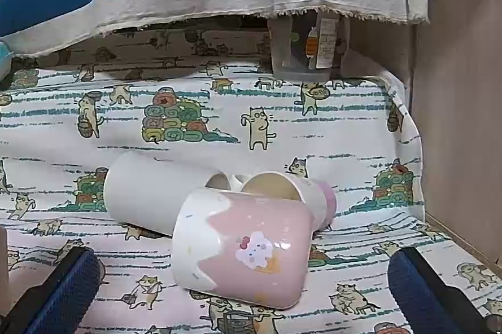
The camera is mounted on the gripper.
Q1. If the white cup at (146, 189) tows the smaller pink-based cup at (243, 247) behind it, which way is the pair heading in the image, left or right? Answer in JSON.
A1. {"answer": "left"}

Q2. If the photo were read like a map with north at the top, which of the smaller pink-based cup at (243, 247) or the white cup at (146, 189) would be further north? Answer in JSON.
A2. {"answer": "the white cup"}

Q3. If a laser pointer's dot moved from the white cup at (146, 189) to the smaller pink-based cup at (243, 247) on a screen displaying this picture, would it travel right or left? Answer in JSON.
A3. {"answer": "right"}

